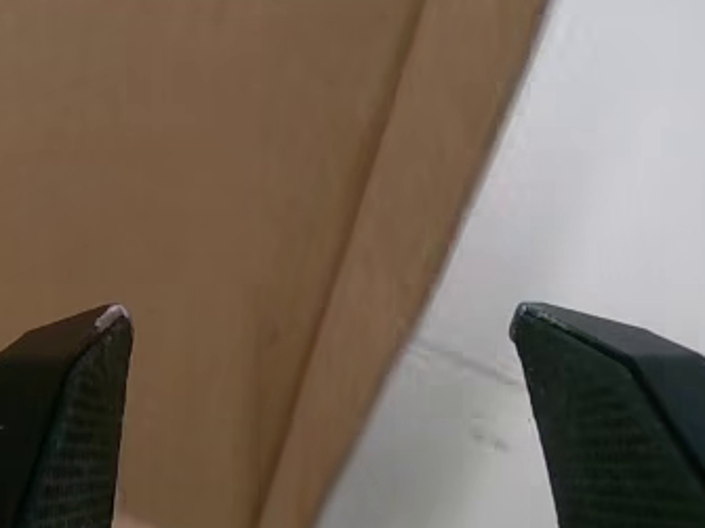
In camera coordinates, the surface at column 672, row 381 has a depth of 0.077 m.
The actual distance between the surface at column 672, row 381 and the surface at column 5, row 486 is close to 0.058 m.
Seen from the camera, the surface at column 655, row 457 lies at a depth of 0.073 m.
